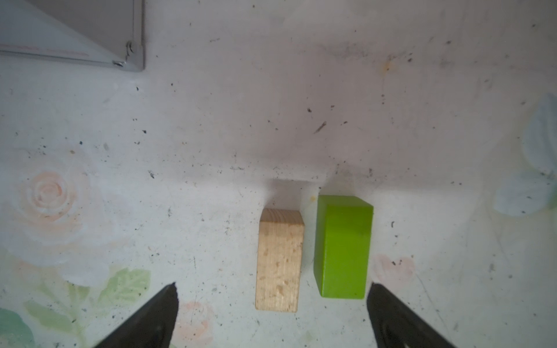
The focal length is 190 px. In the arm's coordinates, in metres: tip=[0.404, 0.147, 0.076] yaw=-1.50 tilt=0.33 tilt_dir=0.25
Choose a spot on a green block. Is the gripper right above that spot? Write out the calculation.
Green block: pixel (345, 214)
Where the gripper would land: (274, 258)
Offset right in the image ≈ 0.045 m
Offset up in the image ≈ 0.028 m
Image right, in the arm's axes = (cos(yaw), sin(yaw)) = (cos(-1.50), sin(-1.50)) = (0.071, -0.997)
Image up, in the arm's axes = (-sin(yaw), cos(yaw)) = (0.997, 0.071)
Move = offset right × image right + offset up × image up = 0.045 × (0.071, -0.997) + 0.028 × (0.997, 0.071) = (0.031, -0.043) m
New position = tip + move = (0.404, 0.147) + (0.031, -0.043) = (0.435, 0.104) m
Length of the move = √(0.031² + (-0.043)²) = 0.053 m
Lined up (within 0.02 m)? 0.053 ≥ 0.02, so no
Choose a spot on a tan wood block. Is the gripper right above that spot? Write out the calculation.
Tan wood block: pixel (281, 224)
Where the gripper would land: (274, 258)
Offset right in the image ≈ 0.006 m
Offset up in the image ≈ 0.023 m
Image right, in the arm's axes = (cos(yaw), sin(yaw)) = (cos(-1.50), sin(-1.50)) = (0.071, -0.997)
Image up, in the arm's axes = (-sin(yaw), cos(yaw)) = (0.997, 0.071)
Move = offset right × image right + offset up × image up = 0.006 × (0.071, -0.997) + 0.023 × (0.997, 0.071) = (0.023, -0.004) m
New position = tip + move = (0.404, 0.147) + (0.023, -0.004) = (0.427, 0.143) m
Length of the move = √(0.023² + (-0.004)²) = 0.023 m
Lined up (within 0.02 m)? 0.023 ≥ 0.02, so no
